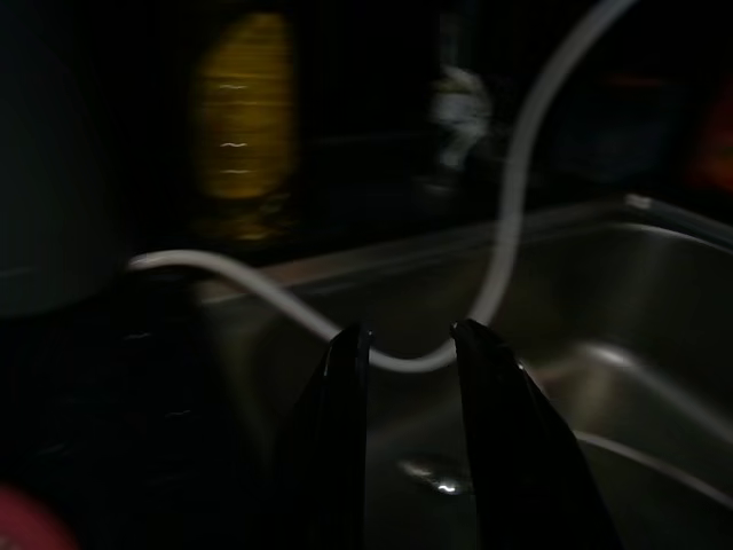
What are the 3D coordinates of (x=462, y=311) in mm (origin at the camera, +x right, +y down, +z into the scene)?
(91, 36, 444)

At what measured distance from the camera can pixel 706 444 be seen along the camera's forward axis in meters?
0.450

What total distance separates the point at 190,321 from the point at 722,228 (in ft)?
1.640

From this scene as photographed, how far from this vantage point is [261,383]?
0.294 m

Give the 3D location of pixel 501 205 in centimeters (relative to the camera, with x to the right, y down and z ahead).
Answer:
(12.7, -6.4, 43.9)

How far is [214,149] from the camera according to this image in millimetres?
330

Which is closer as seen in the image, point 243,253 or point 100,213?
point 100,213

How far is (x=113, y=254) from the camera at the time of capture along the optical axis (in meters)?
0.280

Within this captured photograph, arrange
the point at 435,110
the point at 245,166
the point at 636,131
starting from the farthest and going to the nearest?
1. the point at 636,131
2. the point at 435,110
3. the point at 245,166

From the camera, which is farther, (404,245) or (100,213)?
(404,245)

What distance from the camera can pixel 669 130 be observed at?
511 mm

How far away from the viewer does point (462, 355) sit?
0.320ft

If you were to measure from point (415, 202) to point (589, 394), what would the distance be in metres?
0.297

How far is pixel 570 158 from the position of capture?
0.512 m

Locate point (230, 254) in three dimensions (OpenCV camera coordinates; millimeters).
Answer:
(-100, -14, 340)

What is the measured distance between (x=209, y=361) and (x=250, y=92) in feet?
0.614

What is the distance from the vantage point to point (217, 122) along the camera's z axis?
32.2 centimetres

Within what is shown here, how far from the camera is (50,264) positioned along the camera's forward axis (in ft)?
0.813

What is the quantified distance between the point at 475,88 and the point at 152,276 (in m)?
0.290

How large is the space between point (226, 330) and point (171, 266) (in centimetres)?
5.9

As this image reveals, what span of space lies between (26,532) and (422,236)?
320mm

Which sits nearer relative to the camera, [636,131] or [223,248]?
[223,248]

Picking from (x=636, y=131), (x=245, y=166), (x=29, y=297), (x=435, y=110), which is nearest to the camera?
(x=29, y=297)
